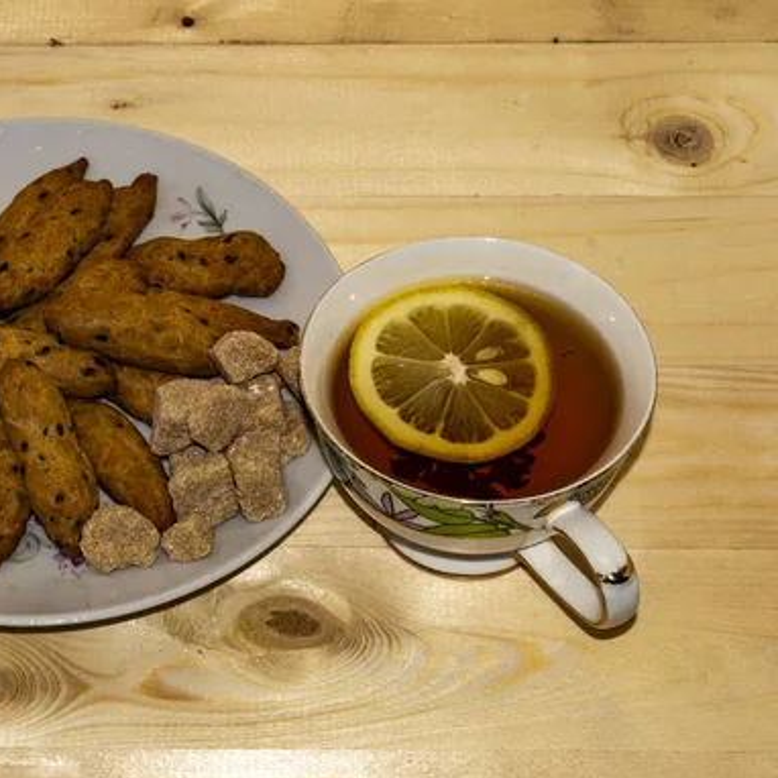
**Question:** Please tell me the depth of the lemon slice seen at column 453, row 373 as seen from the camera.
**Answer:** 539 mm

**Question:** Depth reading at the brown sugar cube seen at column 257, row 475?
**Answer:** 550 mm

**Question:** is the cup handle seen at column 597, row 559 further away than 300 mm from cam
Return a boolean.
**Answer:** True

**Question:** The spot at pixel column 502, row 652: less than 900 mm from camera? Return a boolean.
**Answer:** True

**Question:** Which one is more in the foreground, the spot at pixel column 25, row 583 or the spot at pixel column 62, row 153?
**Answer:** The spot at pixel column 25, row 583

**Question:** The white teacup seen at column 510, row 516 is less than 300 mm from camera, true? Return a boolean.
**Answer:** False

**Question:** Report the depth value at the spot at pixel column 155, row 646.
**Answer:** 559 mm

